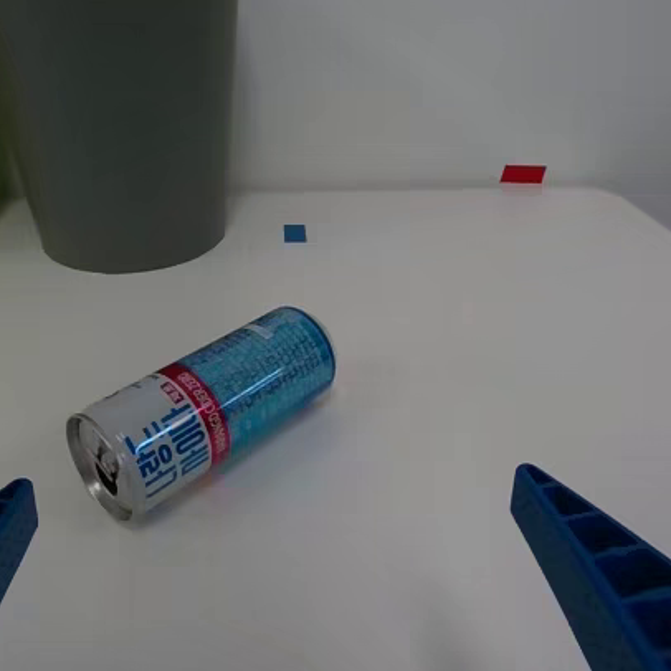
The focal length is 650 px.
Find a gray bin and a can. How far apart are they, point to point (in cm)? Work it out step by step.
Gray bin: at (113, 95), depth ≈ 42.6 cm
Can: at (133, 452), depth ≈ 26.6 cm
Gap across the image ≈ 20.4 cm
Depth gap = 42.6 − 26.6 = 16.0 cm
Straight-line distance = √(gap across the image² + depth gap²) = √(20.4² + 16.0²) = 25.9 cm
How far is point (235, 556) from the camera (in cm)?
27.5
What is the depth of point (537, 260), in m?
0.52
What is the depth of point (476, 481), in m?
0.31
